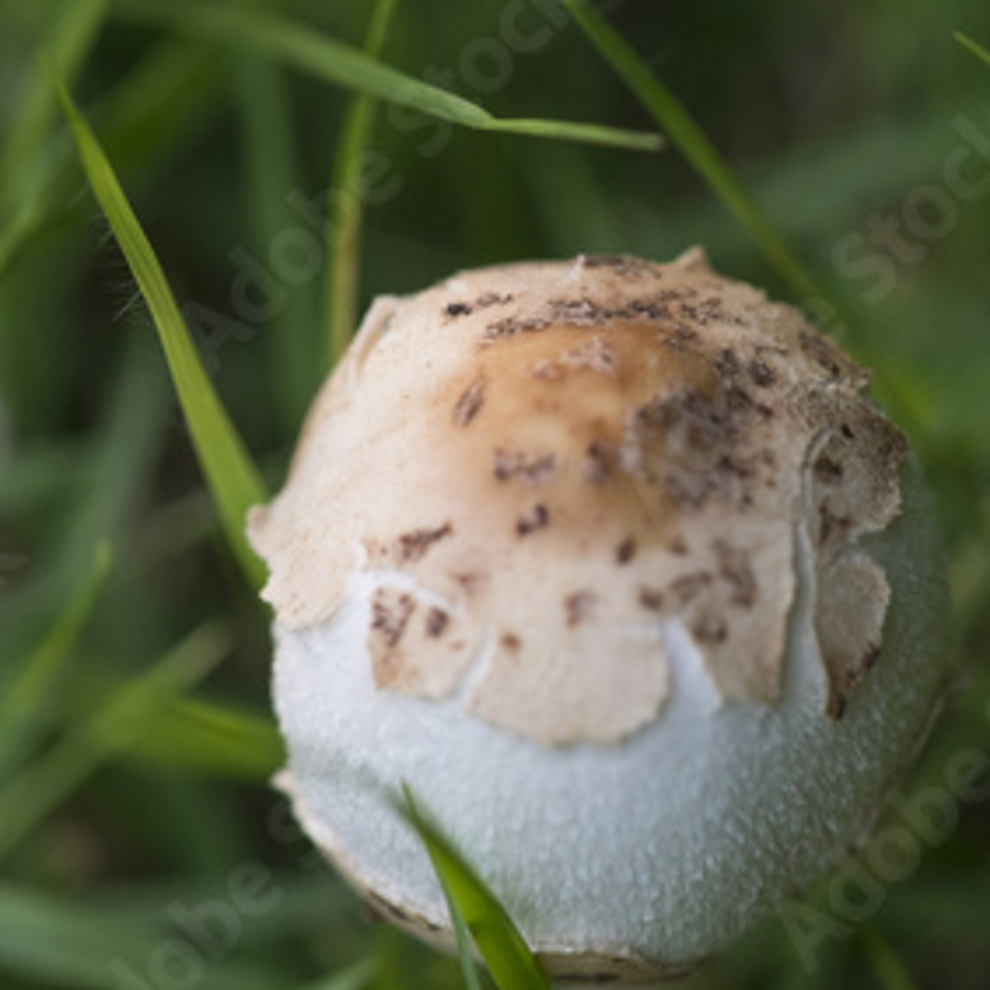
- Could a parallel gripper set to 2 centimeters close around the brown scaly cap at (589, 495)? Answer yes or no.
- No
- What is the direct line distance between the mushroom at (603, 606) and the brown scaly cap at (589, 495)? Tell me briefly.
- It's about 0.7 centimeters.
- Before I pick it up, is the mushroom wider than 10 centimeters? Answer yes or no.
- No
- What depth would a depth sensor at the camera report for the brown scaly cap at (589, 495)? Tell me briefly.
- Approximately 15.9 centimeters.
